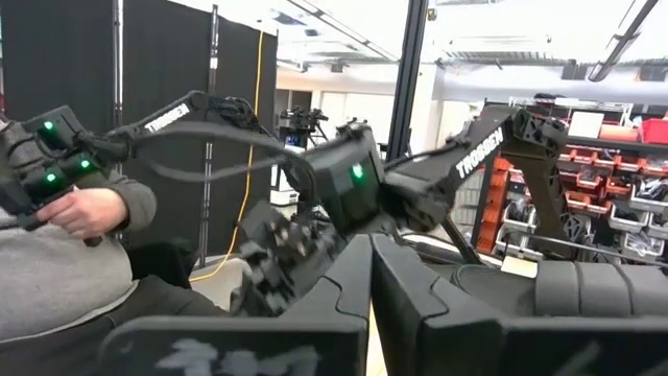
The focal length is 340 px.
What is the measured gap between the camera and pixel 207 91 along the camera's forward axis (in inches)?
79.05

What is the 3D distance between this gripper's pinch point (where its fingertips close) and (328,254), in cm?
19.7

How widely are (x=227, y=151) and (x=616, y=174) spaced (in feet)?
7.27

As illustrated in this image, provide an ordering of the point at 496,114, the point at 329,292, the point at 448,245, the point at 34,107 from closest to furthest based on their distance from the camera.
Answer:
the point at 329,292
the point at 496,114
the point at 448,245
the point at 34,107

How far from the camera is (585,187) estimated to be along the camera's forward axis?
1.81m

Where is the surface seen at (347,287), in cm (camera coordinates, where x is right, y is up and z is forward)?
(0.2, -2.0, 6.8)

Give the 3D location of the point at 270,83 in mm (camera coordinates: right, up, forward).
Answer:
(-443, 728, 2302)

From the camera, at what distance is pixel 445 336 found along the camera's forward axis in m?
0.05

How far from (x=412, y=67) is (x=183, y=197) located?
1762mm

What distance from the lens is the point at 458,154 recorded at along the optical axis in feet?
1.31

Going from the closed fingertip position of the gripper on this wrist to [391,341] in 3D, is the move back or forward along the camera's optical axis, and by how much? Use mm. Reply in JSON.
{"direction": "back", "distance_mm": 31}

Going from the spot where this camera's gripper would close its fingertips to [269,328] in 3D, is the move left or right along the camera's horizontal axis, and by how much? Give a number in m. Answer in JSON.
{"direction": "left", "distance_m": 0.017}

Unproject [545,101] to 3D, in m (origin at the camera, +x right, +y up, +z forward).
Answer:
(2.047, 0.854, 3.254)

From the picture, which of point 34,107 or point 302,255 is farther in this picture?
point 34,107

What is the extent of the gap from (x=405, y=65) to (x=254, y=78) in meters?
1.71

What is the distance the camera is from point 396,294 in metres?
0.07

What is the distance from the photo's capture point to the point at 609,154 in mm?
1743

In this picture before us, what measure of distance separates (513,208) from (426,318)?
224.3cm

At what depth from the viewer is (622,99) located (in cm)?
337.9

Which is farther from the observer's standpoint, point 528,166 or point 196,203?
point 196,203

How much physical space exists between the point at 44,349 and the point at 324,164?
2.020 ft

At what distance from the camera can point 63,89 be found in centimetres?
155.9

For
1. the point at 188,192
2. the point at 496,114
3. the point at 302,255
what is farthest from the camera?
the point at 188,192

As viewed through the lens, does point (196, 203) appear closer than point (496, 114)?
No

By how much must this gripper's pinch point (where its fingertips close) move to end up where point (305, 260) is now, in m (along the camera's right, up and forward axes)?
(-0.037, -0.043, 0.180)

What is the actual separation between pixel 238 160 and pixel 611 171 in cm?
215.2

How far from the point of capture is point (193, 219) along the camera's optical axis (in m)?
2.13
